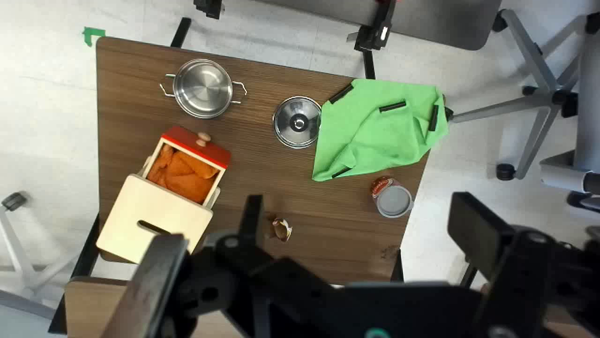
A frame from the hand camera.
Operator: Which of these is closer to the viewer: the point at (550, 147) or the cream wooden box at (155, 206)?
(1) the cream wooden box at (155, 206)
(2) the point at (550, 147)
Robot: 1
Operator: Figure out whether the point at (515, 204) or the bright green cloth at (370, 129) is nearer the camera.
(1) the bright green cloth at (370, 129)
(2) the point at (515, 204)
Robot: 1
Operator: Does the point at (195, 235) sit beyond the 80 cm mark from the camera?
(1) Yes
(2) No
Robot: 2
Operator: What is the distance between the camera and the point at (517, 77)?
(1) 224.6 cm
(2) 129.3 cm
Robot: 2
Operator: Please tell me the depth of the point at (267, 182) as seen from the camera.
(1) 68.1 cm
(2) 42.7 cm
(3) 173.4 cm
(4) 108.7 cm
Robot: 1
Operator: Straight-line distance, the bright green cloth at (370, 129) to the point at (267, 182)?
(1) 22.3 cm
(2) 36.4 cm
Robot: 1
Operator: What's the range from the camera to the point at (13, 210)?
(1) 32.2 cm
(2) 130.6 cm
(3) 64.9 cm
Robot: 2
